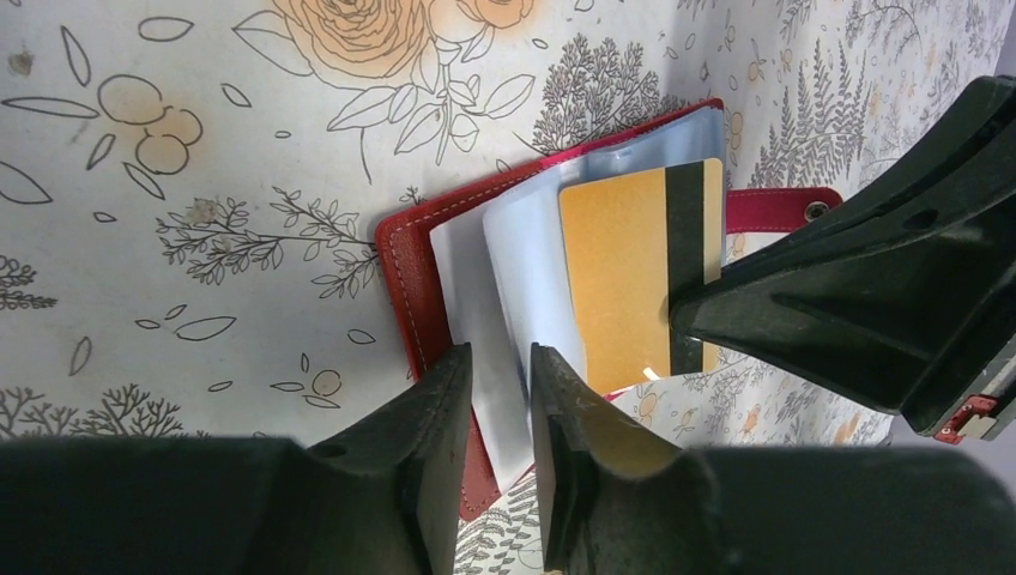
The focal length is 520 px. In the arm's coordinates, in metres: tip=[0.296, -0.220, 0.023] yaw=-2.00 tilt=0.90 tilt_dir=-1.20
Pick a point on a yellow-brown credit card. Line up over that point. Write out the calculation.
Yellow-brown credit card: pixel (616, 276)
Spot straight below the gripper: (474, 344)
Offset right in the image: about 0.052 m
Offset up in the image: about 0.015 m
Image right, in the arm's axes = (cos(yaw), sin(yaw)) = (cos(-2.00), sin(-2.00)) = (-0.416, -0.909)
Image up, in the arm's axes = (-sin(yaw), cos(yaw)) = (0.909, -0.416)
Move = offset right * image right + offset up * image up = 0.052 * (-0.416, -0.909) + 0.015 * (0.909, -0.416) = (-0.008, -0.054) m
Target = tip + move = (0.296, -0.220) + (-0.008, -0.054) = (0.288, -0.274) m
Distance to move = sqrt((-0.008)^2 + (-0.054)^2) = 0.055 m
Lined up before the move (within 0.02 m)? 0.055 >= 0.02, so no
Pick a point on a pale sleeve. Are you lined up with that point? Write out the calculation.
Pale sleeve: pixel (479, 301)
Spot straight below the gripper: (474, 344)
Offset right in the image: about 0.000 m
Offset up in the image: about 0.014 m
Image right, in the arm's axes = (cos(yaw), sin(yaw)) = (cos(-2.00), sin(-2.00)) = (-0.416, -0.909)
Image up, in the arm's axes = (-sin(yaw), cos(yaw)) = (0.909, -0.416)
Move = offset right * image right + offset up * image up = 0.000 * (-0.416, -0.909) + 0.014 * (0.909, -0.416) = (0.013, -0.006) m
Target = tip + move = (0.296, -0.220) + (0.013, -0.006) = (0.309, -0.226) m
Distance to move = sqrt(0.013^2 + (-0.006)^2) = 0.014 m
Lined up (within 0.02 m)? 0.014 < 0.02, so yes
